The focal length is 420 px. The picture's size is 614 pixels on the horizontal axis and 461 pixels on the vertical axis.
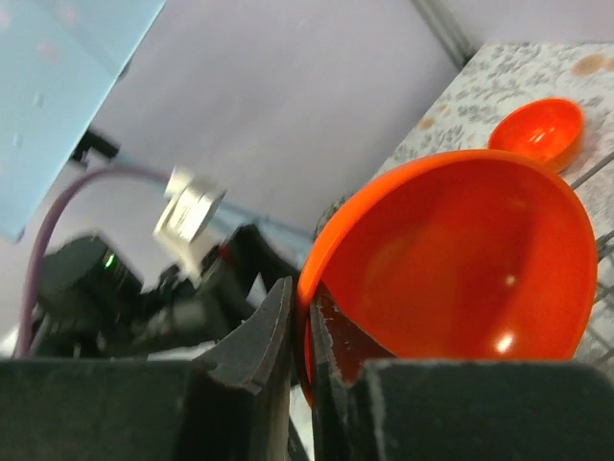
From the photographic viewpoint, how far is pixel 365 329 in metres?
0.173

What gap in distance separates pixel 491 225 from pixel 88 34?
35.8 cm

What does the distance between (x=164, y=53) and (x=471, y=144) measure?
1.655ft

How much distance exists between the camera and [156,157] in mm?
696

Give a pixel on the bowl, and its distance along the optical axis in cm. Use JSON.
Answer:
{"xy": [458, 259], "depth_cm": 17.4}

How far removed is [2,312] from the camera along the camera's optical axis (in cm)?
69.5

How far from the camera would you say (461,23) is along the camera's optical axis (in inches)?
30.32

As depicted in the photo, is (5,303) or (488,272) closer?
(488,272)

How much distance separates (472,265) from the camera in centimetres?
17.5

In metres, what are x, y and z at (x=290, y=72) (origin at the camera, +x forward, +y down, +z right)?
(0.726, -0.275, -0.029)

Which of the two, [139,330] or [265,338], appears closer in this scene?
[265,338]

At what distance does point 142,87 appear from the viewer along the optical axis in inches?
25.70

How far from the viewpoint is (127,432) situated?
0.099 ft

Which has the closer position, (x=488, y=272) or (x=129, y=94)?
(x=488, y=272)

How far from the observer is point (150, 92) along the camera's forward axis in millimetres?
660

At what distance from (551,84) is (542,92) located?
0.049ft

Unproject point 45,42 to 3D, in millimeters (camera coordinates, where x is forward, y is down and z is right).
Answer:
(377, -172, -240)

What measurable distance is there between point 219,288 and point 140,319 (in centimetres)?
9.4
